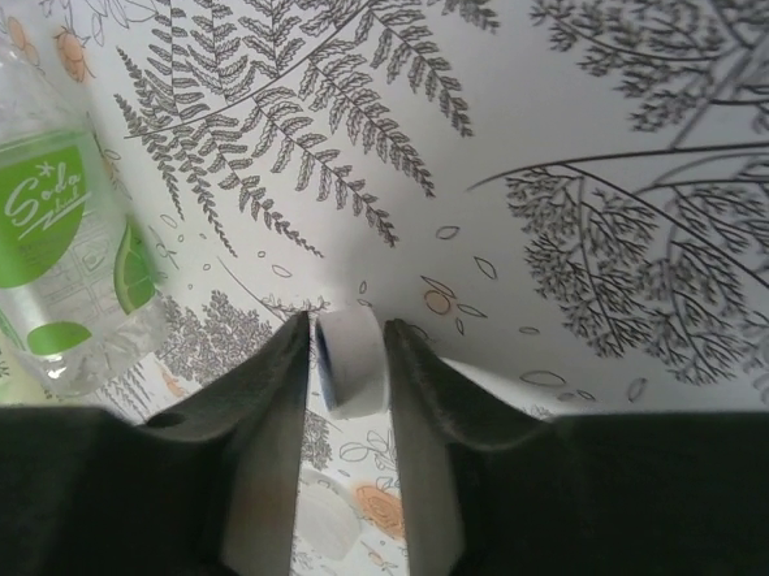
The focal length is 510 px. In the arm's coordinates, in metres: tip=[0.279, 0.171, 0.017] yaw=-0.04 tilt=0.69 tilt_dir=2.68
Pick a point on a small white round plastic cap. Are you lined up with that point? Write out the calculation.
Small white round plastic cap: pixel (353, 355)
Going straight down, the gripper lands at: (359, 318)
Error right in the picture ~ 0.010 m
Error up in the picture ~ 0.002 m
Picture right, in the arm's axes = (cos(yaw), sin(yaw)) = (cos(-0.04), sin(-0.04)) = (0.999, -0.040)
Picture up, in the arm's axes = (-sin(yaw), cos(yaw)) = (0.040, 0.999)
Move = error right * picture right + error up * picture up = 0.010 * (0.999, -0.040) + 0.002 * (0.040, 0.999) = (0.010, 0.002) m
New position = tip + move = (0.279, 0.171) + (0.010, 0.002) = (0.289, 0.173) m
Length of the move = sqrt(0.010**2 + 0.002**2) = 0.010 m
Lined up (within 0.02 m)? 0.010 < 0.02, so yes
